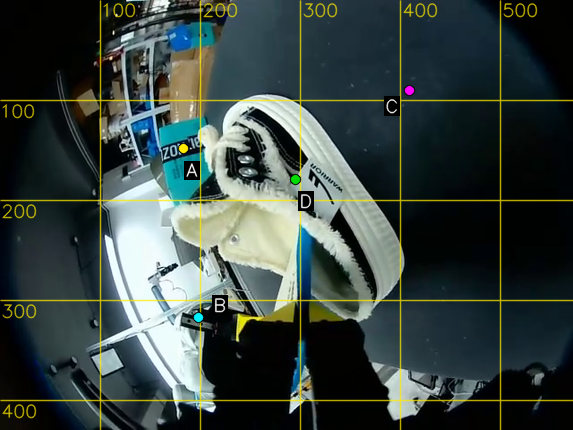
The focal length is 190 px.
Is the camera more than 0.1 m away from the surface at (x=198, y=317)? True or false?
True.

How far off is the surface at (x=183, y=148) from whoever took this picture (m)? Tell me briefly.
The surface at (x=183, y=148) sits 0.378 m from the camera.

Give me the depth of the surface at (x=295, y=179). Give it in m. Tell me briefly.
The z-distance from the camera to the surface at (x=295, y=179) is 0.115 m.

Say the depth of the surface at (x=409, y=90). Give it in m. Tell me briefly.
In camera coordinates, the surface at (x=409, y=90) has a depth of 0.079 m.

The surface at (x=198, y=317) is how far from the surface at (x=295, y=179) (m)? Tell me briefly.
The distance of the surface at (x=295, y=179) from the surface at (x=198, y=317) is about 0.194 m.

